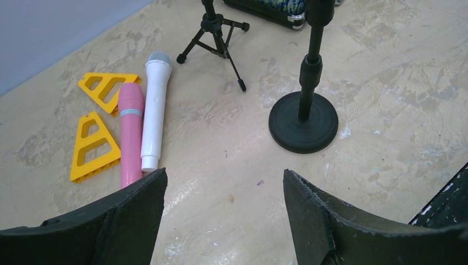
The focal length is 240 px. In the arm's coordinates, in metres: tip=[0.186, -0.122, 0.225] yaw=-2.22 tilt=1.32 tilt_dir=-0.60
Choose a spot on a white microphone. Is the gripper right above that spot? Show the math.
White microphone: pixel (158, 67)
Where the gripper would land: (257, 219)
Gap right in the picture ≈ -0.168 m
Gap up in the picture ≈ 0.266 m
Picture right, in the arm's axes = (cos(yaw), sin(yaw)) = (cos(-2.22), sin(-2.22)) = (-0.605, -0.797)
Picture up, in the arm's axes = (-sin(yaw), cos(yaw)) = (0.797, -0.605)
Move = gap right × picture right + gap up × picture up = -0.168 × (-0.605, -0.797) + 0.266 × (0.797, -0.605) = (0.314, -0.027) m
Target = tip + move = (0.186, -0.122) + (0.314, -0.027) = (0.500, -0.149) m
Length of the move = √(0.314² + (-0.027)²) = 0.315 m
Lined up (within 0.02 m)? 0.315 ≥ 0.02, so no
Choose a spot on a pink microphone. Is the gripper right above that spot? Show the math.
Pink microphone: pixel (131, 94)
Where the gripper would land: (257, 219)
Gap right in the picture ≈ -0.214 m
Gap up in the picture ≈ 0.212 m
Picture right, in the arm's axes = (cos(yaw), sin(yaw)) = (cos(-2.22), sin(-2.22)) = (-0.605, -0.797)
Picture up, in the arm's axes = (-sin(yaw), cos(yaw)) = (0.797, -0.605)
Move = gap right × picture right + gap up × picture up = -0.214 × (-0.605, -0.797) + 0.212 × (0.797, -0.605) = (0.298, 0.042) m
Target = tip + move = (0.186, -0.122) + (0.298, 0.042) = (0.484, -0.080) m
Length of the move = √(0.298² + 0.042²) = 0.301 m
Lined up (within 0.02 m)? 0.301 ≥ 0.02, so no
